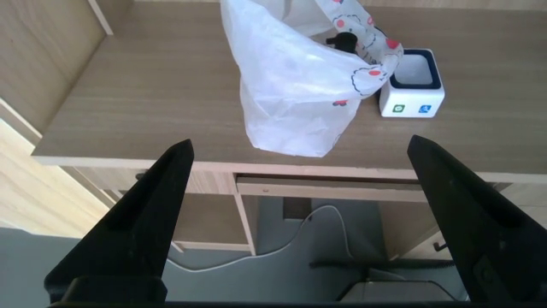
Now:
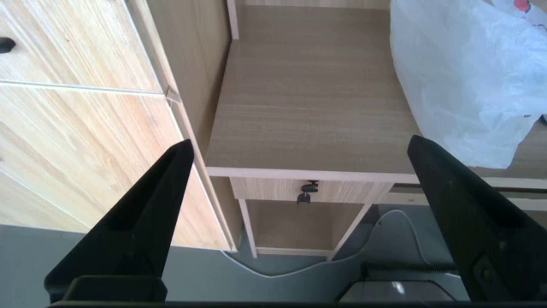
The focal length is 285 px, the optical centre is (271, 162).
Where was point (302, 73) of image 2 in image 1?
[162, 66]
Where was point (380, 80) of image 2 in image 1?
[236, 73]
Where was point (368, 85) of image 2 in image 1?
[223, 77]
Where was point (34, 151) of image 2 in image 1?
out of view
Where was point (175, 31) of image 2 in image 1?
out of view
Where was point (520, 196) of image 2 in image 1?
[366, 185]
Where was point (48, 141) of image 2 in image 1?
out of view
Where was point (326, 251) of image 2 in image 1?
[244, 246]
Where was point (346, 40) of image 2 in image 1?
[220, 34]
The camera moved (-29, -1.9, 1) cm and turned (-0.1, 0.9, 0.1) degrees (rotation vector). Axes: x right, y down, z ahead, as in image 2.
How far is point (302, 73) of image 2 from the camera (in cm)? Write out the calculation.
Match in image 1: (162, 66)
Lens distortion: small
With the camera's turn undone = (162, 66) rotated by (0.1, -0.9, -0.1) degrees = (157, 65)
Parallax in x = 157 − 302 = -145 px
Pixels from centre = 157 − 271 = -114 px
Depth = (focal length × move right − pixels from centre × move ahead) / parallax = (285 × (-29) − (-114) × 1) / (-145) = (-8265 − (-114)) / (-145) = -8151 / (-145) = 56.2 cm
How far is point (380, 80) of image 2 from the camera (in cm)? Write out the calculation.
Match in image 1: (236, 73)
Lens distortion: small
With the camera's turn undone = (236, 73) rotated by (0.1, -0.9, -0.1) degrees = (231, 72)
Parallax in x = 231 − 380 = -149 px
Pixels from centre = 231 − 271 = -40 px
Depth = (focal length × move right − pixels from centre × move ahead) / parallax = (285 × (-29) − (-40) × 1) / (-149) = (-8265 − (-40)) / (-149) = -8225 / (-149) = 55.2 cm
